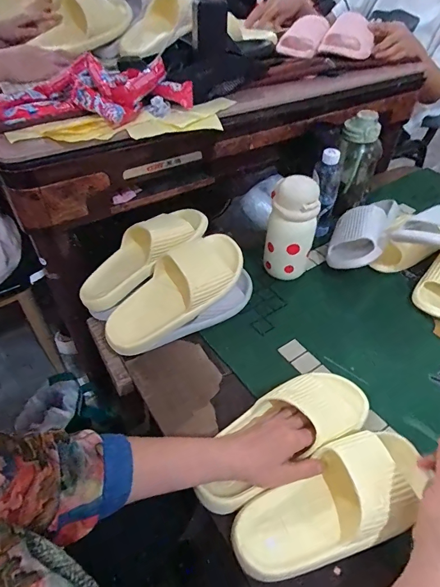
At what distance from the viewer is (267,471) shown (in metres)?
0.419

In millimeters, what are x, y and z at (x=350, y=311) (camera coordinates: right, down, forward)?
(225, 31, 643)

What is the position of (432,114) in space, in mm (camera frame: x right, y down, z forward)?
(724, -608, 1267)

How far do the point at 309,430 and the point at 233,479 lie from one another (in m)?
0.107

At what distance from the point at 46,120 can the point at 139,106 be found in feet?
0.458

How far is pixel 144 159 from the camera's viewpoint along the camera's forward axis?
589mm

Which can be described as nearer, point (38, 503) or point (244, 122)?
point (38, 503)

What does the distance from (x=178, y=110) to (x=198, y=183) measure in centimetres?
13.7

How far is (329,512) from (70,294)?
76.9 cm

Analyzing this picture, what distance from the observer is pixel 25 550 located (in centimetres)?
28.8

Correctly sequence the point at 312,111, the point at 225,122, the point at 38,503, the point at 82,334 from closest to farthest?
the point at 38,503 < the point at 225,122 < the point at 312,111 < the point at 82,334

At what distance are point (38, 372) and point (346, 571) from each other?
1.085 m

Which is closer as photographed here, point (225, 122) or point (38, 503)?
point (38, 503)

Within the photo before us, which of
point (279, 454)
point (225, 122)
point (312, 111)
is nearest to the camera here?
point (279, 454)

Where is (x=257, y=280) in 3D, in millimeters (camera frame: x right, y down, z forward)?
(70, -24, 699)

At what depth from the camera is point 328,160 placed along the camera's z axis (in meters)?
0.721

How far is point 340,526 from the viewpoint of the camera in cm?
40.7

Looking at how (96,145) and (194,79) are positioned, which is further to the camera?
(194,79)

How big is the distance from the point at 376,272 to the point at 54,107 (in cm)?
63.1

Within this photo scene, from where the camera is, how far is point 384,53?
858mm

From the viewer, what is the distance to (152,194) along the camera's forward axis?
653 mm

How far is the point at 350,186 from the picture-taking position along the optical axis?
2.862 feet

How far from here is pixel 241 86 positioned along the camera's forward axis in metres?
0.694
